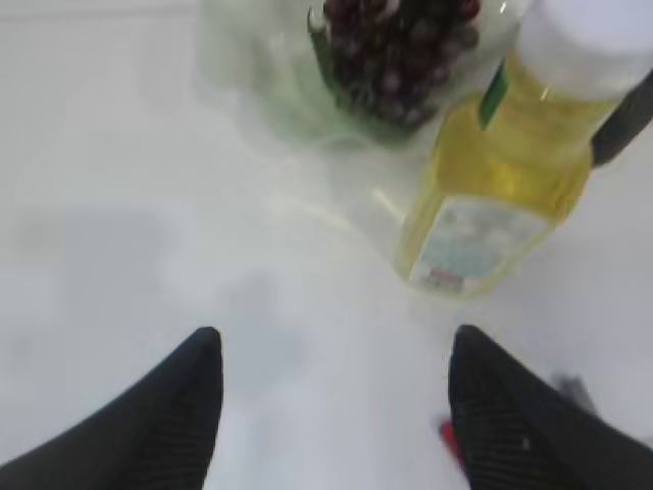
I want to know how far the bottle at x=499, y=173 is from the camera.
19.6 centimeters
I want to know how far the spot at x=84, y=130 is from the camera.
36.4 centimeters
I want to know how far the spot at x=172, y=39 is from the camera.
40.6 centimeters
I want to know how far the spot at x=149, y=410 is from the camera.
8.2 centimeters
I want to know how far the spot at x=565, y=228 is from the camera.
33.8 centimeters
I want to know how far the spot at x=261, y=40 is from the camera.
39.0 centimeters
